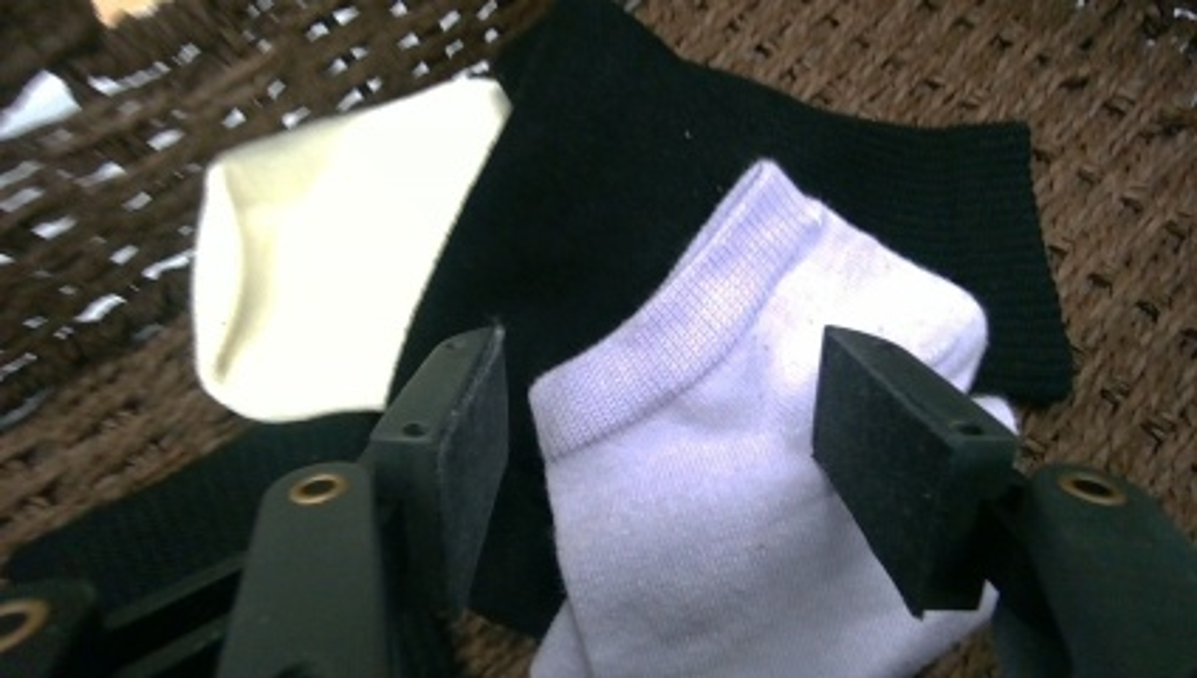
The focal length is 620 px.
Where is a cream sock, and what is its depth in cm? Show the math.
Location: (326, 283)
Edge pixels: (242, 413), (371, 108)
Apparent span = √((371 - 242)² + (413 - 108)²) = 331 px
Real span ≈ 8.0 cm
Depth = focal length × real span / apparent span = 620 × 8.0 / 331 = 15.0 cm
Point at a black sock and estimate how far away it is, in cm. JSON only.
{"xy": [636, 182], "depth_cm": 12.3}
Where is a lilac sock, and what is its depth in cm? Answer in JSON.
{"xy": [707, 495], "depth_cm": 11.1}
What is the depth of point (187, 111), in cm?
13.0
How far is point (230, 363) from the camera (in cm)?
13.4
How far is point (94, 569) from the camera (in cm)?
12.5
